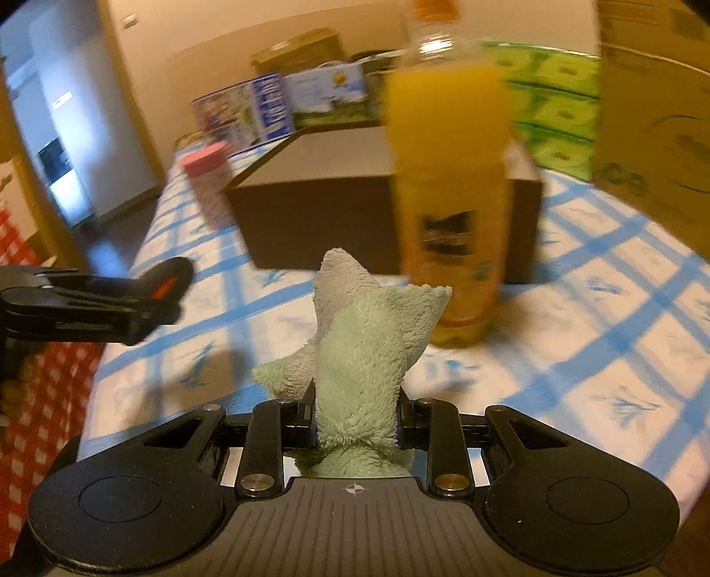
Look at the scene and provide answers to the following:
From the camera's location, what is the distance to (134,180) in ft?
7.63

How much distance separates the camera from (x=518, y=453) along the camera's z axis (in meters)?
0.07

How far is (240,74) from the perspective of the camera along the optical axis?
1319mm

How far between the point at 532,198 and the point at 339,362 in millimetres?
240

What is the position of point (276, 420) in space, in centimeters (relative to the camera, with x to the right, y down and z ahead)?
(-2.2, 3.3, 8.9)

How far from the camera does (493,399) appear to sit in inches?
9.45

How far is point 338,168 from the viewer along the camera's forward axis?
54.5 cm

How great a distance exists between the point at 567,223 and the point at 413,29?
1.78 meters

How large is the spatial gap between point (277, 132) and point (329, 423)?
3.426 ft

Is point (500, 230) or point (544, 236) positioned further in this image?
point (544, 236)

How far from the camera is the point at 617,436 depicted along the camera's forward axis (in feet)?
0.59

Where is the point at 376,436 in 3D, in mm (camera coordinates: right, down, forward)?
(7, 44, 105)

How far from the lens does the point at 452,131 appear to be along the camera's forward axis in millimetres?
170

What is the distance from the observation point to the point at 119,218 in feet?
7.98

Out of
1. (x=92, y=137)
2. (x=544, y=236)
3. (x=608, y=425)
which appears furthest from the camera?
(x=92, y=137)

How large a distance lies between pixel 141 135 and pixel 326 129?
61.89 inches

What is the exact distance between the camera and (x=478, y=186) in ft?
0.62

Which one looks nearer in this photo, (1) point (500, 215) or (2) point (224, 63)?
(1) point (500, 215)

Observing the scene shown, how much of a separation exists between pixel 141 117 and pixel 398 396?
1.98m

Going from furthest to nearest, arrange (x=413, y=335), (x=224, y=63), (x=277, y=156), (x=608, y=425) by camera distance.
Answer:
(x=224, y=63) → (x=277, y=156) → (x=608, y=425) → (x=413, y=335)

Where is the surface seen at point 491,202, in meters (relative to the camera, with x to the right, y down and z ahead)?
(0.090, -0.068, 0.197)

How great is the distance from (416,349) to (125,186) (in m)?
3.21

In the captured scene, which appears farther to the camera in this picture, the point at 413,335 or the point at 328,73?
the point at 328,73
